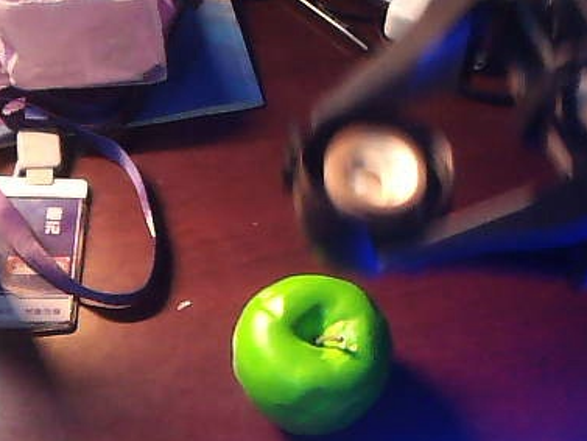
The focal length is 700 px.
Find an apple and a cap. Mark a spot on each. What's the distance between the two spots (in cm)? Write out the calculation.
Apple: pixel (313, 352), depth ≈ 33.3 cm
Cap: pixel (372, 178), depth ≈ 27.5 cm
Difference in the image plane ≈ 7.7 cm
Depth difference = 33.3 - 27.5 = 5.8 cm
Distance = sqrt(difference in the image plane^2 + depth difference^2) = sqrt(7.7^2 + 5.8^2) = 9.6 cm
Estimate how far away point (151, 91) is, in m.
0.491
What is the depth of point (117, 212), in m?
0.451
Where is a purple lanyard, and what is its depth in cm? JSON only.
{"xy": [24, 243], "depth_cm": 42.1}
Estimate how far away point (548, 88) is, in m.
0.268
